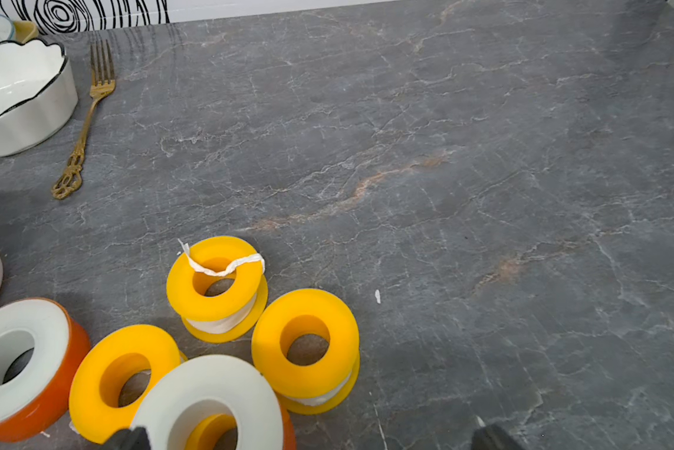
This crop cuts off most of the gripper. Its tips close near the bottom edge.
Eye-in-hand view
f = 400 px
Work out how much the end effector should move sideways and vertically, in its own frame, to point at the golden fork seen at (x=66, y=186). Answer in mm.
207 mm left and 38 mm down.
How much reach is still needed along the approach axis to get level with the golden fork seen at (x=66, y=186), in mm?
248 mm.
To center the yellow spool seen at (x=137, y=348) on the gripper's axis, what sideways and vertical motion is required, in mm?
97 mm left and 70 mm down.
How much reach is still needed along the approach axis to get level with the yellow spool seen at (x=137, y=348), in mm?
104 mm.
